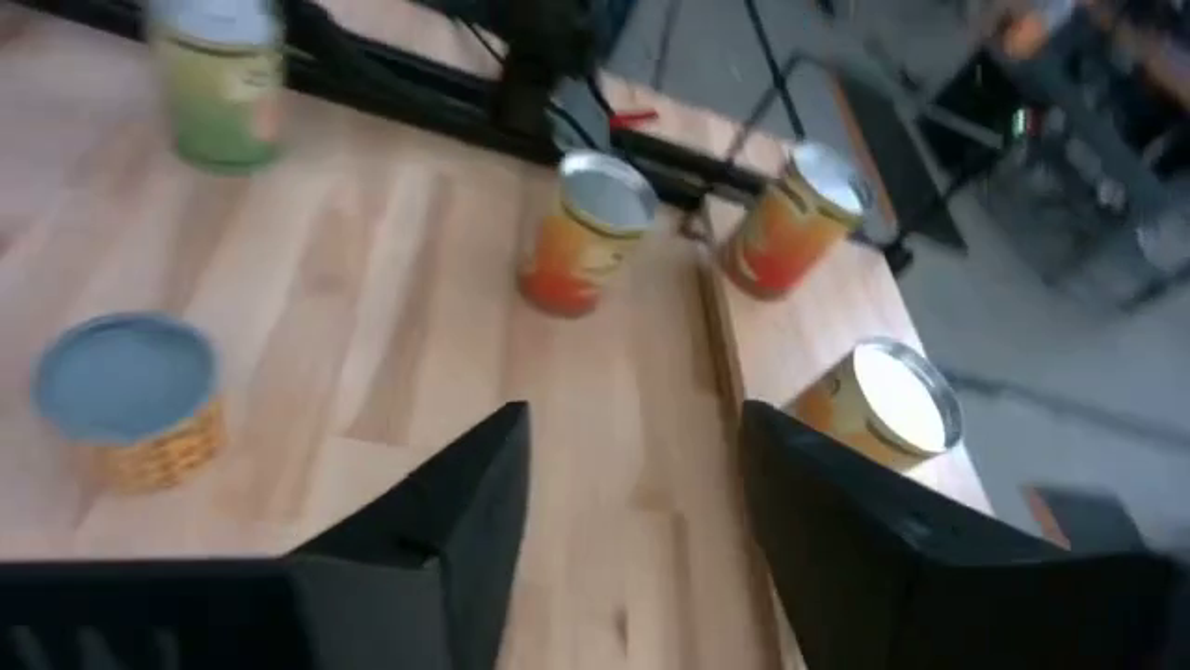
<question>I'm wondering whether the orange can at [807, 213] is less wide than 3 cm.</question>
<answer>no</answer>
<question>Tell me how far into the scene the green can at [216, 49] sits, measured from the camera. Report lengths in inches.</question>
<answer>13.1</answer>
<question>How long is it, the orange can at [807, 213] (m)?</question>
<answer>0.110</answer>
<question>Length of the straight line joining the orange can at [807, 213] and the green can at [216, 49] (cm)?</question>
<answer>36.5</answer>
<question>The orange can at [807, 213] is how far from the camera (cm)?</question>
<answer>40.3</answer>
